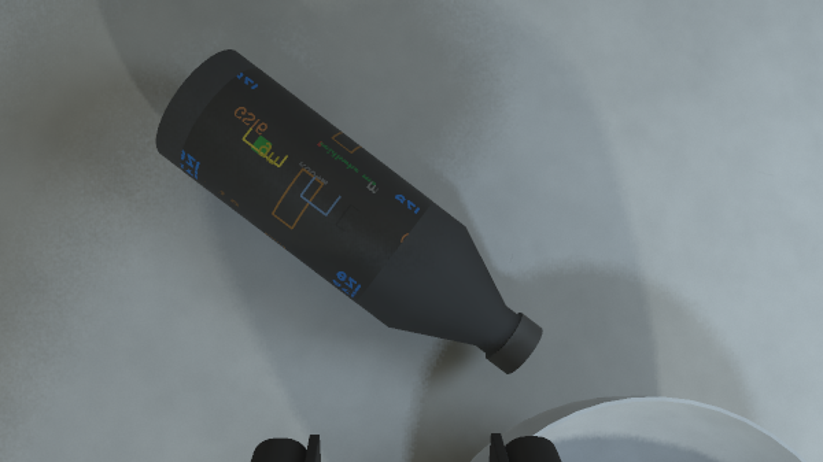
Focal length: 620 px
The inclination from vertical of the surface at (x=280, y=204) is 50 degrees.
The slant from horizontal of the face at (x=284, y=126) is 16 degrees.
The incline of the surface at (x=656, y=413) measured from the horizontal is 76 degrees.
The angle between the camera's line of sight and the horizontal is 74 degrees.
